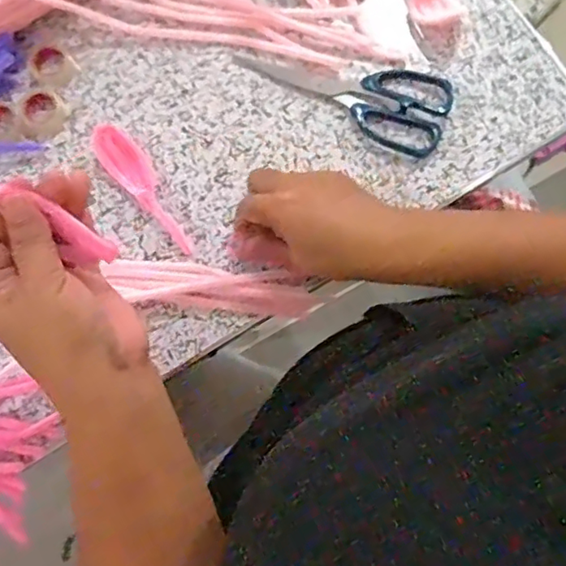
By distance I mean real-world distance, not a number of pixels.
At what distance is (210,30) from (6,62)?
0.578 ft

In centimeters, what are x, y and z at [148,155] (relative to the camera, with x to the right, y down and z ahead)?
(-11.3, -10.7, 47.2)

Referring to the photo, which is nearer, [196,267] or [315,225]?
[315,225]

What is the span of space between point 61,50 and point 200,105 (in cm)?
13.3

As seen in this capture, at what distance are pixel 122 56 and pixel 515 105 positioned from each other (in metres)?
0.337

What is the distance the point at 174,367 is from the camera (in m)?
0.445

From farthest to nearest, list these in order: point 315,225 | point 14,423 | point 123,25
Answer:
point 123,25 > point 14,423 > point 315,225

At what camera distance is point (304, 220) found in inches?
15.19

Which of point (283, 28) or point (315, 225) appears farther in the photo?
point (283, 28)

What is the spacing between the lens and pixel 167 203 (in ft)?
1.528

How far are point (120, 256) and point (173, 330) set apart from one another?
2.98 inches

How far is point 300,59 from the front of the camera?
1.580 feet

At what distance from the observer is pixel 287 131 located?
0.473 metres

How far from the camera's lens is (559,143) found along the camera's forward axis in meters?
1.117

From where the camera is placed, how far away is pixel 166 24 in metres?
0.491

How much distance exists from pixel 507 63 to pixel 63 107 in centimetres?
37.9

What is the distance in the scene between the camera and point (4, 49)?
48.3cm

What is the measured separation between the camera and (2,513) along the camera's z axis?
1.407 feet

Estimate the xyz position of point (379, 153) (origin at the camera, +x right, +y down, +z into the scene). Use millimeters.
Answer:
(80, -107, 464)

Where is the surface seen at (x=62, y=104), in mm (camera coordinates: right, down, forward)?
(-190, -154, 487)

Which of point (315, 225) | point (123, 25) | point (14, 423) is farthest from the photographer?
point (123, 25)

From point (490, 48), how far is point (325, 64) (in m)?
0.140
